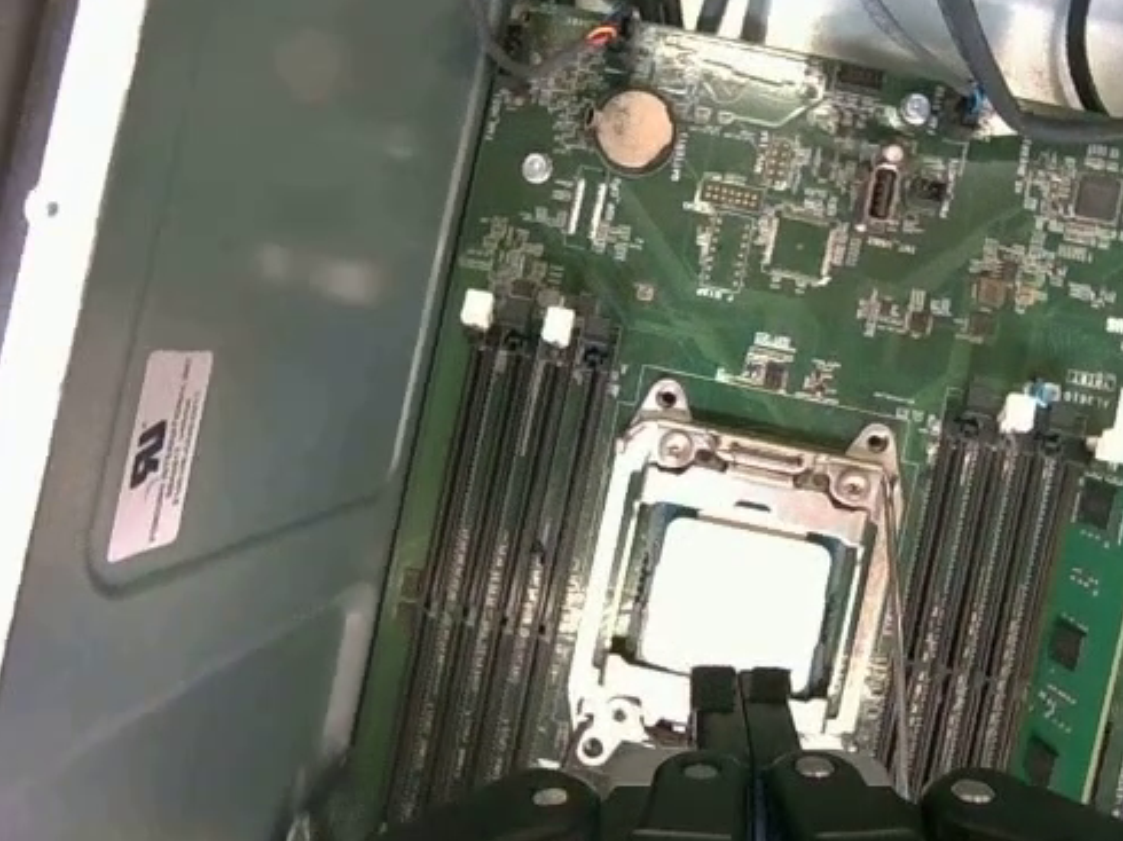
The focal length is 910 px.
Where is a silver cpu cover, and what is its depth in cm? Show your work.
Position in the image: (743, 553)
Endpoints: (593, 565), (883, 623)
Size in pixels = √((883 - 593)² + (623 - 565)²) = 296 px
Real size ≈ 7.7 cm
Depth = focal length × real size / size in pixels = 910 × 7.7 / 296 = 23.7 cm
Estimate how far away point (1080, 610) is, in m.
0.216
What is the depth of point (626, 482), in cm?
23.7
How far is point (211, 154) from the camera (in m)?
0.127
